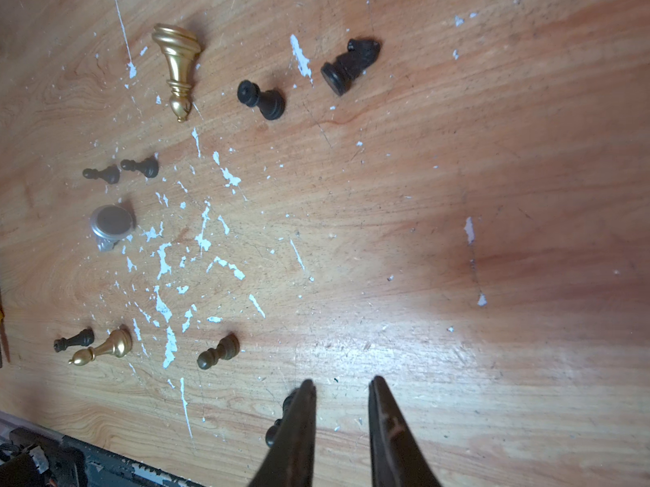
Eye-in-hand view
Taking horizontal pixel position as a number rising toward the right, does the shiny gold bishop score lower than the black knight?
yes
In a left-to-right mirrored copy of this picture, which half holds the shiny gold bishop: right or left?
right
